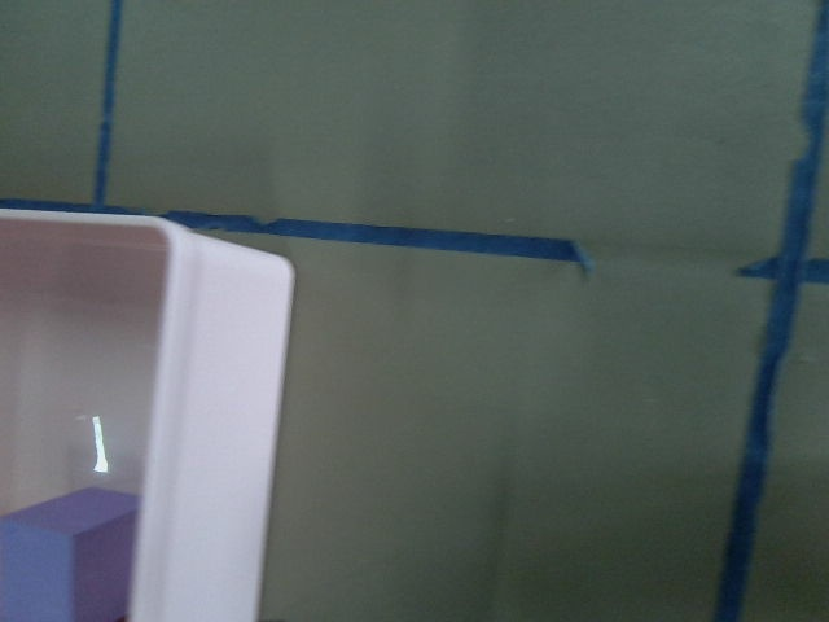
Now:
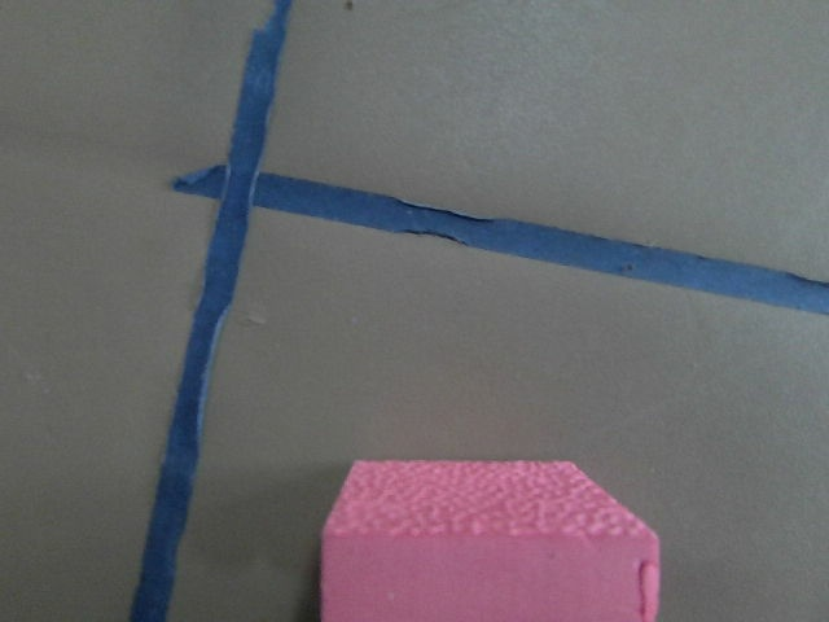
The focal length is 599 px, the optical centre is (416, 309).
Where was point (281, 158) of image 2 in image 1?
[820, 247]
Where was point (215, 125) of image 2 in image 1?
[768, 229]
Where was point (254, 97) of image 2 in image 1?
[797, 207]
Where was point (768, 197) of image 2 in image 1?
out of view
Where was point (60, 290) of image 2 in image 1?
[664, 343]
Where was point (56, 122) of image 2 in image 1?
[653, 236]
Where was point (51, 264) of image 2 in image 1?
[657, 327]
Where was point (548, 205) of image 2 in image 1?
out of view
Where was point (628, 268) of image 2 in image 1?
out of view
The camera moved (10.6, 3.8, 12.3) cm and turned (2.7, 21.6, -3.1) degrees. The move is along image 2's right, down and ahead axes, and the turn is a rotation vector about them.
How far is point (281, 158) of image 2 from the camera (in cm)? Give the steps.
Same point in image 1: (820, 247)
Lens distortion: small
Corrected for the turn = (820, 247) rotated by (-2.7, -21.6, 3.1) degrees = (549, 296)
Shift in x = 549 - 281 = 268 px
Pixels from centre = 549 - 416 = 133 px
Depth = (focal length * move right - pixels from centre * move ahead) / shift = (599 * 10.6 - 133 * 12.3) / 268 = (6349.4 - 1635.9) / 268 = 4713.5 / 268 = 17.6 cm
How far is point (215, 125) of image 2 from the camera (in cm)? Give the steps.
Same point in image 1: (768, 229)
Lens distortion: small
Corrected for the turn = (768, 229) rotated by (-2.7, -21.6, 3.1) degrees = (511, 277)
Shift in x = 511 - 215 = 296 px
Pixels from centre = 511 - 416 = 95 px
Depth = (focal length * move right - pixels from centre * move ahead) / shift = (599 * 10.6 - 95 * 12.3) / 296 = (6349.4 - 1168.5) / 296 = 5180.9 / 296 = 17.5 cm
